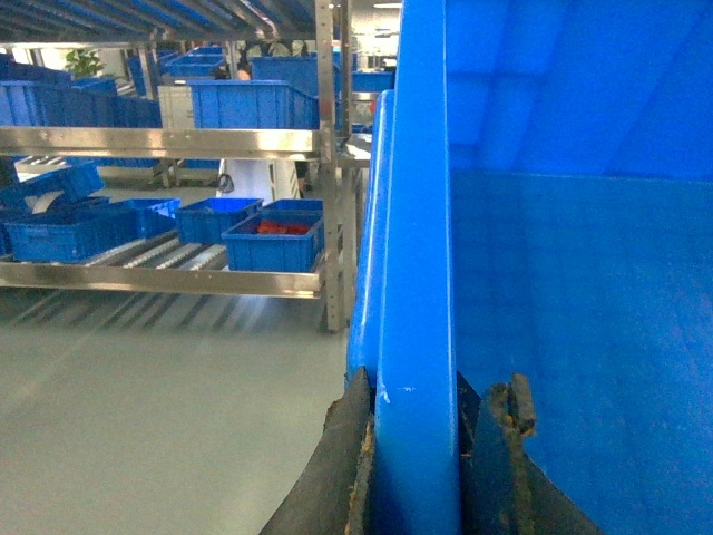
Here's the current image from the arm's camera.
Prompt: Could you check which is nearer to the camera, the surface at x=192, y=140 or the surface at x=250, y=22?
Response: surface at x=192, y=140

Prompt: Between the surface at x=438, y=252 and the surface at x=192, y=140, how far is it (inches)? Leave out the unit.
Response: 64.6

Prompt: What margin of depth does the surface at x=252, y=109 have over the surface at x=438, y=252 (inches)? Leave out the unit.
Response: 55.6

